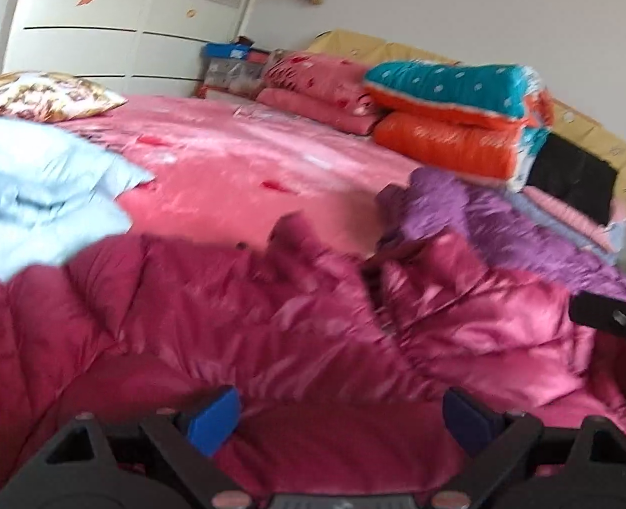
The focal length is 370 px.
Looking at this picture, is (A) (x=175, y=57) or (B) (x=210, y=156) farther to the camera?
(A) (x=175, y=57)

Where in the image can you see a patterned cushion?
[45, 95]

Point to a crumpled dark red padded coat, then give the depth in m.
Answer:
[255, 334], 0.194 m

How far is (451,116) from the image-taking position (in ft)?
3.705

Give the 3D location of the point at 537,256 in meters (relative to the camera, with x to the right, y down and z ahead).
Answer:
(0.277, -0.005, 0.405)

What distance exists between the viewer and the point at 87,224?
0.235m

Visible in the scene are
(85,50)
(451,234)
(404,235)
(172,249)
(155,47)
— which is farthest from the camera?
(155,47)

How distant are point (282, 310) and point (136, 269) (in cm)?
8.9

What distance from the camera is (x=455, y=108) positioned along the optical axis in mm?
1090

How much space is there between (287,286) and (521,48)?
5.900 ft

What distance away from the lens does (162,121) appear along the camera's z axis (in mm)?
762

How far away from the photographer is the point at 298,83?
1502mm

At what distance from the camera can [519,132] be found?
1055 millimetres

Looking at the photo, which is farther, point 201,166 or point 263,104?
point 263,104

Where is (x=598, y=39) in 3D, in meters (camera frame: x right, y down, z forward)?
(1.244, -1.056, 1.119)

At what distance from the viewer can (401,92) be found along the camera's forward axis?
122.5cm

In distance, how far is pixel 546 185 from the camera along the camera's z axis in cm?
109.9

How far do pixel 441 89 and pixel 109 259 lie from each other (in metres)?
1.196

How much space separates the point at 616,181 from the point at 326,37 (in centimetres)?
161.8
